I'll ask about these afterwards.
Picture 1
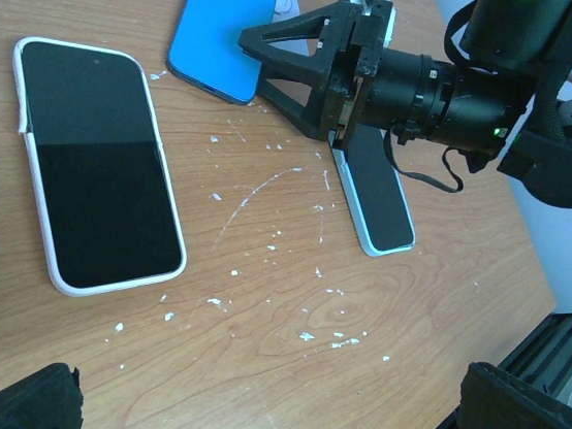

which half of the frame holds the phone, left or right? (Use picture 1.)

left

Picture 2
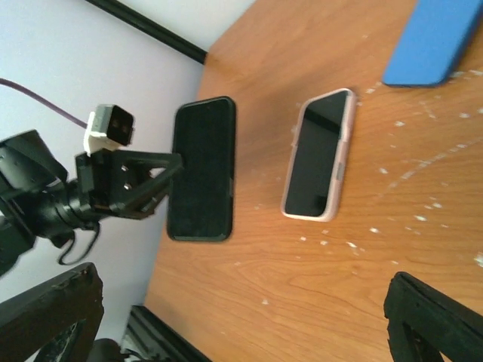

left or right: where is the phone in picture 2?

right

